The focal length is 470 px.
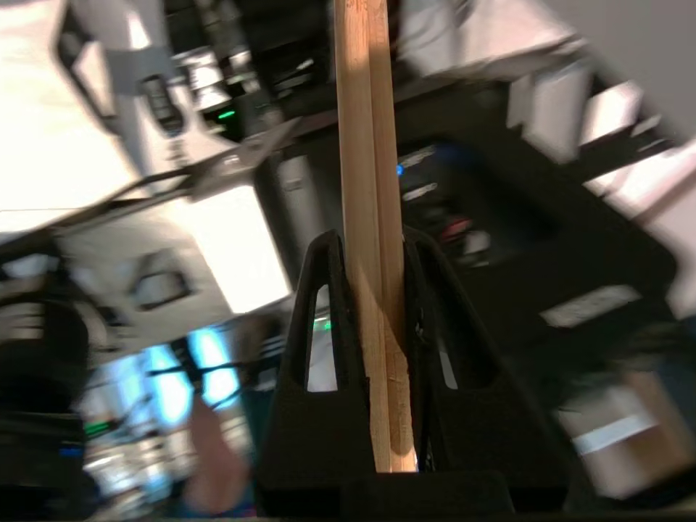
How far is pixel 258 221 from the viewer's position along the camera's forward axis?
384 mm

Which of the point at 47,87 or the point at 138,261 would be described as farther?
the point at 47,87

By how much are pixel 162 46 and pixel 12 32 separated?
0.308 meters

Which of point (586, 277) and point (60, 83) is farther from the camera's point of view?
point (60, 83)

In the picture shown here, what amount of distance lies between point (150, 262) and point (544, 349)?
0.988 feet

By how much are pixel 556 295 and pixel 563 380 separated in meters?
0.041

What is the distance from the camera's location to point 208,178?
0.351 meters

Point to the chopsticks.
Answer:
(365,108)

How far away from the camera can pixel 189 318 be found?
0.426 m

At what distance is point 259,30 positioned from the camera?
582 mm

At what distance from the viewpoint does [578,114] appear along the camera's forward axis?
39.6 centimetres

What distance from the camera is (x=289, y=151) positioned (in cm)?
35.9

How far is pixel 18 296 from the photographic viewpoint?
1.113 feet

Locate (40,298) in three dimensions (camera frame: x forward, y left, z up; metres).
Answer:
(0.342, 0.236, -0.029)

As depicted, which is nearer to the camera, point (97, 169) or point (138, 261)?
point (138, 261)

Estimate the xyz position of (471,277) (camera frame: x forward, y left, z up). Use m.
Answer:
(0.237, -0.061, -0.008)

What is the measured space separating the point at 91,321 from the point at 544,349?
1.143 ft

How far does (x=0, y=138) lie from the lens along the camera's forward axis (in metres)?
0.778
